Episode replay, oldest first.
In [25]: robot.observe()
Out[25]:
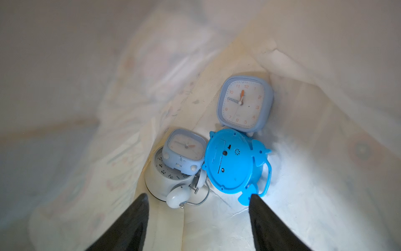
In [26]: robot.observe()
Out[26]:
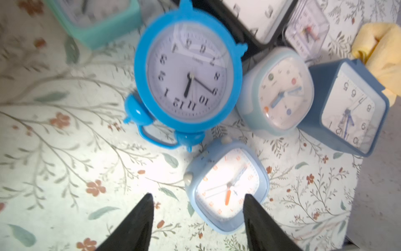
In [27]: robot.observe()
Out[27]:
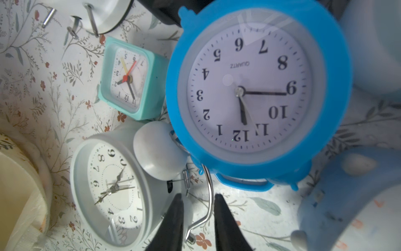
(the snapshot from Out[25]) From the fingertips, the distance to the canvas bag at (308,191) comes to 18.4 centimeters.
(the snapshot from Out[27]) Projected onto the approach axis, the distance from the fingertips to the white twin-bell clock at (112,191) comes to 3.2 centimeters.
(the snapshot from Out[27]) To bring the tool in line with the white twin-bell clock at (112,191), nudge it left.
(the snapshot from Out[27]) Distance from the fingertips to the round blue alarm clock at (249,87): 7.8 centimeters.
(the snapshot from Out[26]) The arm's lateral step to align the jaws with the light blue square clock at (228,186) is 3.6 centimeters to the right.
